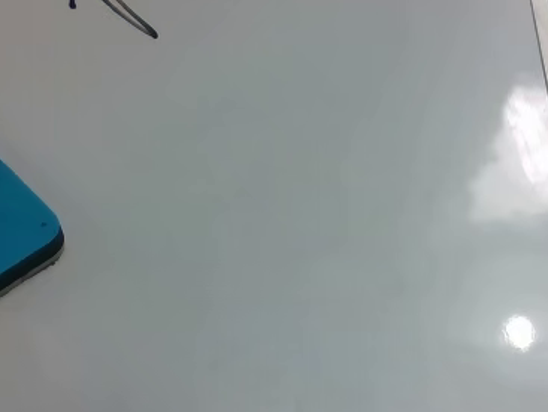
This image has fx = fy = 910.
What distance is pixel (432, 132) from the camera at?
~19 inches
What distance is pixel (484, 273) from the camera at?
~17 inches
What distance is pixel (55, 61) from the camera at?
~20 inches
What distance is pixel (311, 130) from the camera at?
~19 inches
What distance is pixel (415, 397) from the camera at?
~16 inches
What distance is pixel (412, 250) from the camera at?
~18 inches
